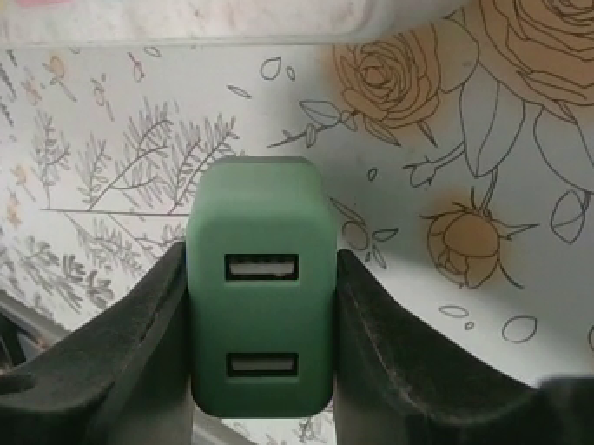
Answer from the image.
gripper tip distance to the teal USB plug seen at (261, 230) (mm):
34
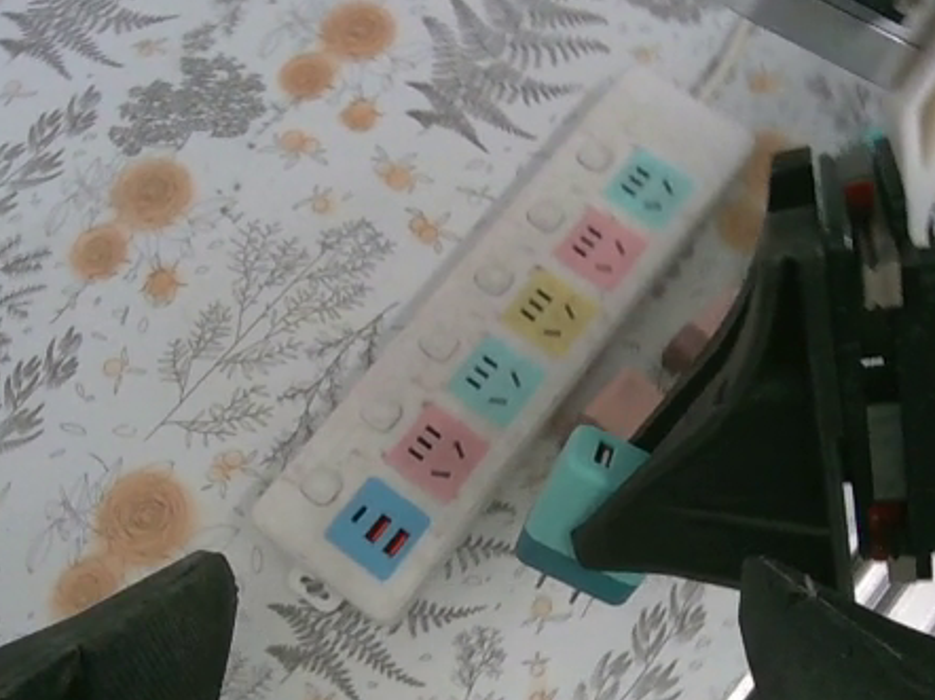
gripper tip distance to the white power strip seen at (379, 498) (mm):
214
